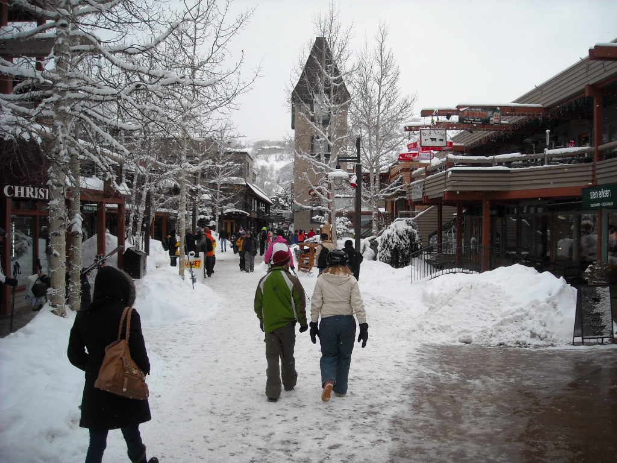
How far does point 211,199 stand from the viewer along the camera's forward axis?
49844 millimetres

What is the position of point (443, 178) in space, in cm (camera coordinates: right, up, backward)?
(491, 194, -1823)

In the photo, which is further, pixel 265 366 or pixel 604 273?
pixel 604 273

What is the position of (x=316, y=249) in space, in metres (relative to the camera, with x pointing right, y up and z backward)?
(0.30, -0.72, -20.20)

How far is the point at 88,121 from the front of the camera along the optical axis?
7062 mm

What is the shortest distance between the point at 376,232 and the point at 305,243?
8.22 m

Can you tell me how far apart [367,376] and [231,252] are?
28740 mm

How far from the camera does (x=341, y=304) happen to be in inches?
235

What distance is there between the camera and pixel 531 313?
9.12m

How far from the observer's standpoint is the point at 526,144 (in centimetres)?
2195

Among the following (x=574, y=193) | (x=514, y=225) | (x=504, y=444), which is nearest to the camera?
(x=504, y=444)

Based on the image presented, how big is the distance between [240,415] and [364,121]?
23408 mm

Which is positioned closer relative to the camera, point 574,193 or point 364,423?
point 364,423

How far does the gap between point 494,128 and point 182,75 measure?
48.8 ft

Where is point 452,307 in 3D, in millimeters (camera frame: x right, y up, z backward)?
(2838, -1505, -9875)

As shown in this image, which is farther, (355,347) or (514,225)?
(514,225)

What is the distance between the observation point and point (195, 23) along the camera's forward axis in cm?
807

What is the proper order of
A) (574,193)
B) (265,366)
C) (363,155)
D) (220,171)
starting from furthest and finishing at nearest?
(220,171)
(363,155)
(574,193)
(265,366)

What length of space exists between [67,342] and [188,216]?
36.3 m

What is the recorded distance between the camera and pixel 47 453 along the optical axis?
408 centimetres

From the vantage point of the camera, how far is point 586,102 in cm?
1617

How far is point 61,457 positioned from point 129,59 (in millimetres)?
5842

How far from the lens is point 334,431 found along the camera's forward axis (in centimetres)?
493
